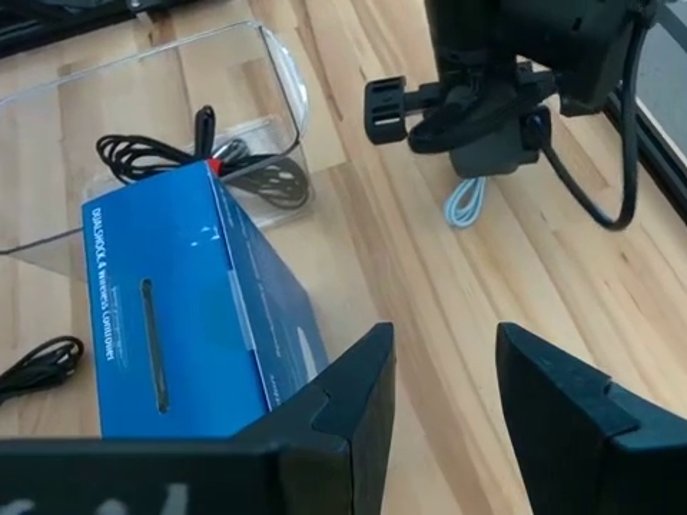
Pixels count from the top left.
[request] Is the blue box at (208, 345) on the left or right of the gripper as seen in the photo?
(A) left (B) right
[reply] (A) left
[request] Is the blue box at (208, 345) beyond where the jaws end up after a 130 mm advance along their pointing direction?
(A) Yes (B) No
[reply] (B) No
